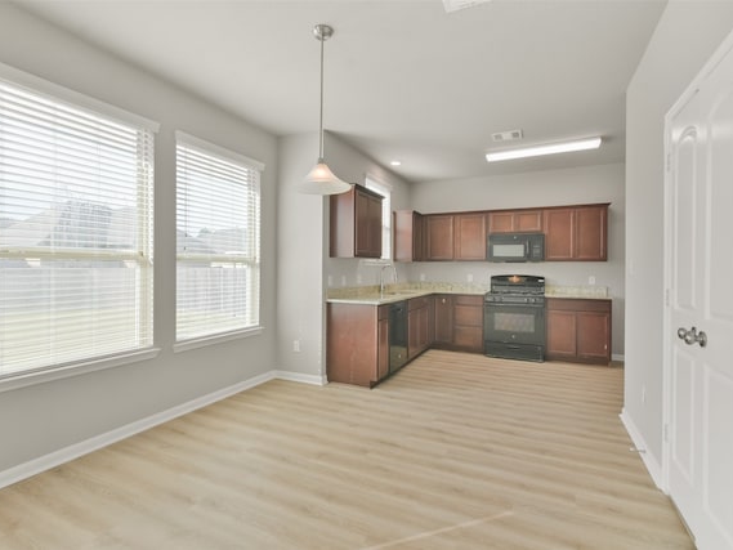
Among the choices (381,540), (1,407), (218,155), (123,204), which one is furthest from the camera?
(218,155)

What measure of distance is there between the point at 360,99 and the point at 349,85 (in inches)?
11.7

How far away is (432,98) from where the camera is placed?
3.55m

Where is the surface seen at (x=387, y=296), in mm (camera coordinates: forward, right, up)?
(5068, 261, -281)

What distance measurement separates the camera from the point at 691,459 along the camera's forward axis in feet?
6.06

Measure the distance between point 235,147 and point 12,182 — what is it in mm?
1987

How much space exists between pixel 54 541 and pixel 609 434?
351cm

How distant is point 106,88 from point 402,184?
15.4 feet

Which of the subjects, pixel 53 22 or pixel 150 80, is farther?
pixel 150 80

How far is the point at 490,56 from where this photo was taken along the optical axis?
2825 mm

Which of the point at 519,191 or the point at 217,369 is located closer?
the point at 217,369

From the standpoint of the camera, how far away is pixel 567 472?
8.05 feet

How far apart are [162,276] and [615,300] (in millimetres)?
5846

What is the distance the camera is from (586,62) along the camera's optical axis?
2.92 m

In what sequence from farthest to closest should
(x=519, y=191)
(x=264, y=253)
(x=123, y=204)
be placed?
(x=519, y=191), (x=264, y=253), (x=123, y=204)

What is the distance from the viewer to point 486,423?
3.25m

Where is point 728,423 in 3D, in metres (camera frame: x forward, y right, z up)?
(1.48, 1.34, -0.55)

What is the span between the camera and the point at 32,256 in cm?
238

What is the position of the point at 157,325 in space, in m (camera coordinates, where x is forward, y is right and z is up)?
(3.17, -1.70, -0.41)

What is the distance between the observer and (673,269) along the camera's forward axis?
209 cm

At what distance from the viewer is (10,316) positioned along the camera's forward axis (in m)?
2.28

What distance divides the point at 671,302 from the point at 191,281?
11.4 feet

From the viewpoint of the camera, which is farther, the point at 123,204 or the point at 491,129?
the point at 491,129
